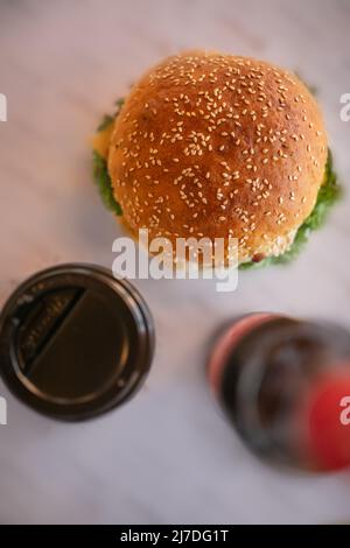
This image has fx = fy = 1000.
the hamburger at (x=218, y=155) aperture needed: 12 centimeters
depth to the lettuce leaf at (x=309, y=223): 54 centimeters
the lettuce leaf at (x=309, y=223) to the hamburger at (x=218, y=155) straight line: 8 centimeters
